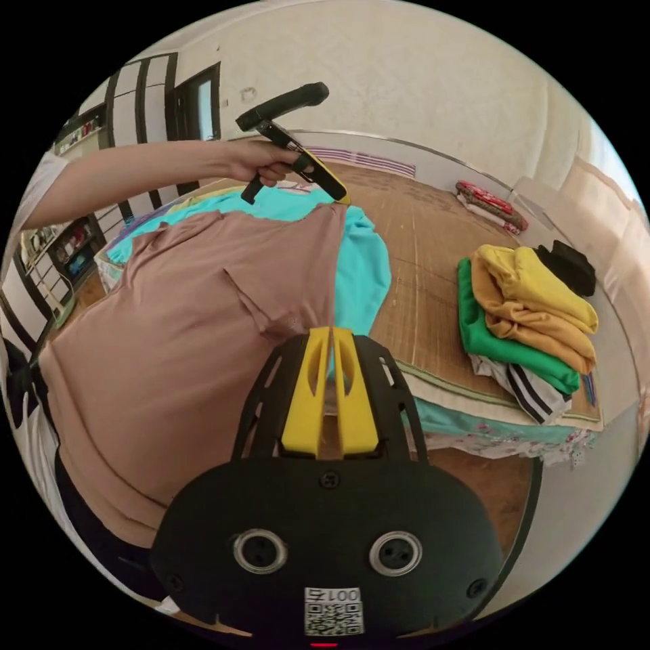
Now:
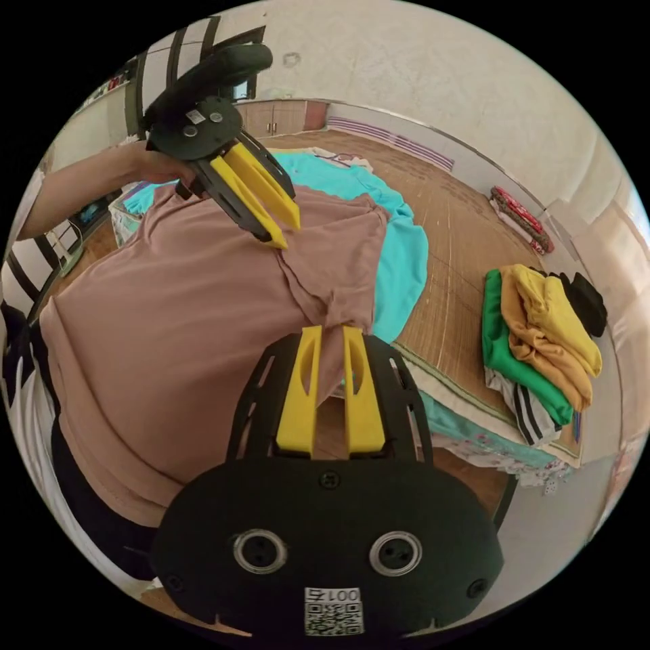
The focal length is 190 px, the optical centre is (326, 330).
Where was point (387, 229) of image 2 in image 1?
[343, 242]
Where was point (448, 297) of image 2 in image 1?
[417, 294]
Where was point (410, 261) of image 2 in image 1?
[370, 267]
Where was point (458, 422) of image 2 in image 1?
[452, 417]
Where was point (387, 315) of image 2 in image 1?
[350, 323]
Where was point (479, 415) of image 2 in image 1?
[472, 405]
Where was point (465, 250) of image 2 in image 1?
[433, 247]
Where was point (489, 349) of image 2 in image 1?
[466, 334]
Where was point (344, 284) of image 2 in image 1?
[301, 300]
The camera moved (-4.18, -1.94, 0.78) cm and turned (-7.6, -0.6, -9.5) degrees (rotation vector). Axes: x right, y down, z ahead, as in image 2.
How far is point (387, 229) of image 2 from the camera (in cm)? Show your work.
Same point in image 1: (343, 242)
Lens distortion: too large to triangulate
Depth ≈ 29.8 cm
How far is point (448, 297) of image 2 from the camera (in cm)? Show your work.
Same point in image 1: (417, 294)
Lens distortion: too large to triangulate
Depth ≈ 31.3 cm
